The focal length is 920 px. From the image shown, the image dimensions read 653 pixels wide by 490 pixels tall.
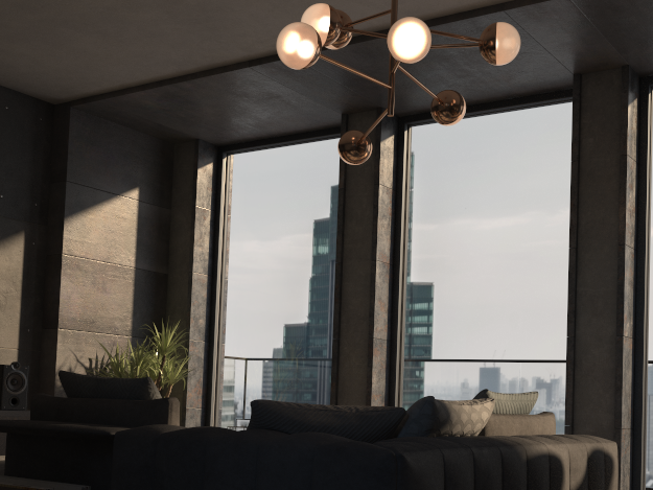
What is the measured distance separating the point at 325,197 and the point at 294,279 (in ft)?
2.43

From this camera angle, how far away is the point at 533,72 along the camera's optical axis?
648 centimetres

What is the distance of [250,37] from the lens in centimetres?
622

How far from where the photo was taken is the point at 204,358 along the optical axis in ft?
27.1

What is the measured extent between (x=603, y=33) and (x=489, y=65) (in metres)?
0.84

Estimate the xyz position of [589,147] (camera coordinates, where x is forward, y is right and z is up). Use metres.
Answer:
(6.35, 1.78, 0.65)

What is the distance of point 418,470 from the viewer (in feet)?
8.15

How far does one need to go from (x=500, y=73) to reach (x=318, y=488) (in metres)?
4.57

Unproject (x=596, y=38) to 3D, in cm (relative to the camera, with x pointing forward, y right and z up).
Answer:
(586, 167, 127)

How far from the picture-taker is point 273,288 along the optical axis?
8.06 meters

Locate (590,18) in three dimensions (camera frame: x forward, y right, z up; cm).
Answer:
(559, 155, 132)

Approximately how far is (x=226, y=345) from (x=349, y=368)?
1545 mm

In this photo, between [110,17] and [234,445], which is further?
[110,17]

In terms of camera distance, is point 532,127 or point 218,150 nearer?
point 532,127

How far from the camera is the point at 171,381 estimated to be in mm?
7564

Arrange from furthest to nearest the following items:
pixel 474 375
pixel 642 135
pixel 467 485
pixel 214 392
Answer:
pixel 214 392, pixel 474 375, pixel 642 135, pixel 467 485

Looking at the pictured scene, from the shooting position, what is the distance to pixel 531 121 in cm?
692

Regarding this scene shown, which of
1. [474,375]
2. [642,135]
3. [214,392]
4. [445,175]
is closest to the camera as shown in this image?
[642,135]

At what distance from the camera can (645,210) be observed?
628cm

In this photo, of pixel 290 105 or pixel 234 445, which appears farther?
pixel 290 105

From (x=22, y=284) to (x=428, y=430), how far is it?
203 inches

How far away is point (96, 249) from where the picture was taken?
306 inches

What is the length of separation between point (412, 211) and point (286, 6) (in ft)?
7.24
